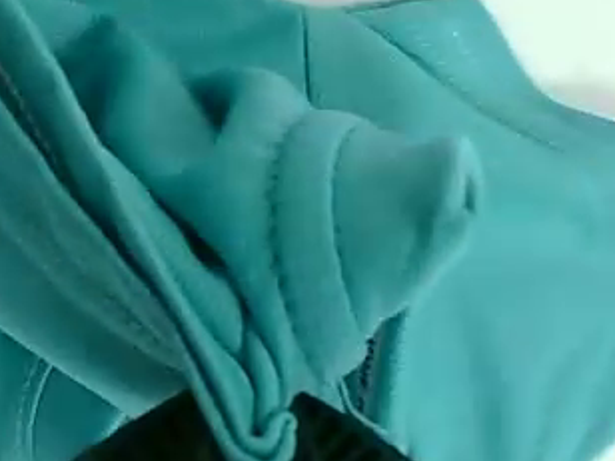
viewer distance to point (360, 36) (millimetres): 194
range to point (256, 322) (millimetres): 138
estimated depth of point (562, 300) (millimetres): 202
